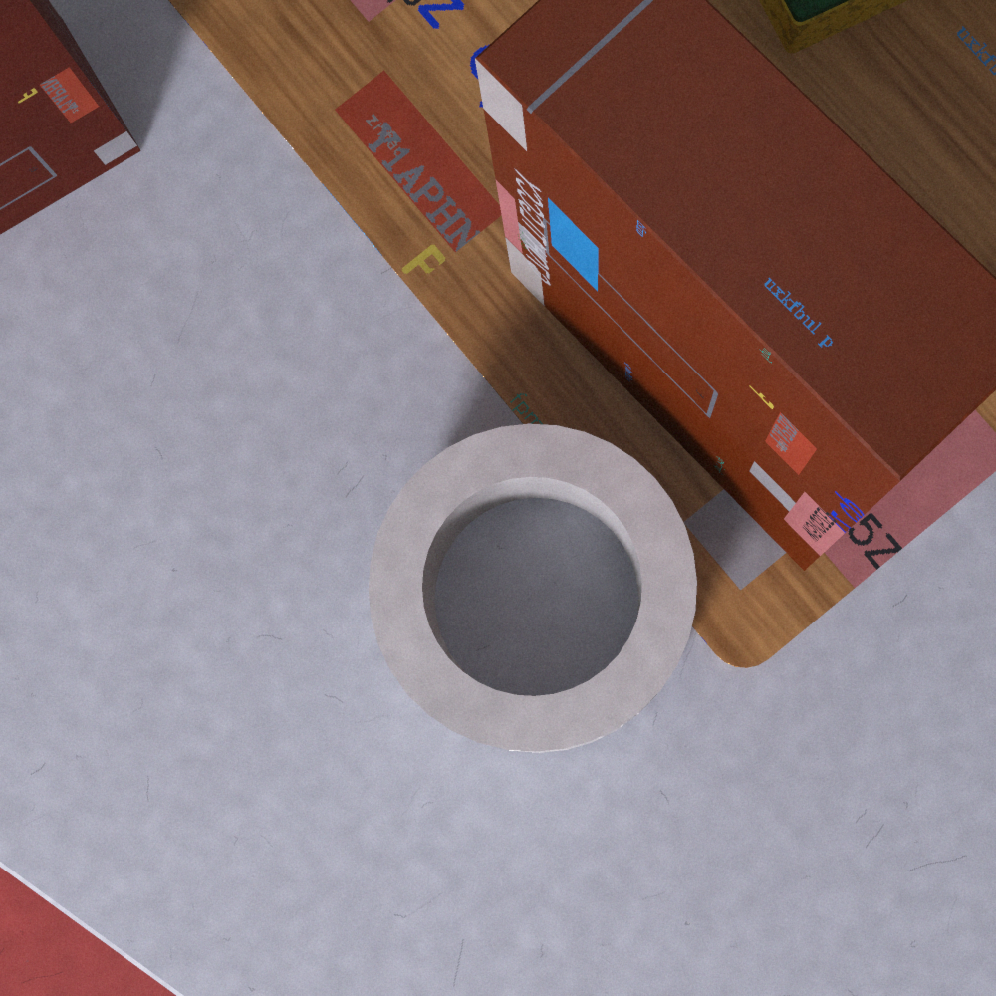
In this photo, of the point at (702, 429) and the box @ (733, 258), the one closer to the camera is the box @ (733, 258).
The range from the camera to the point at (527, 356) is 659 millimetres.
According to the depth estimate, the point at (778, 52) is 672 millimetres from the camera.
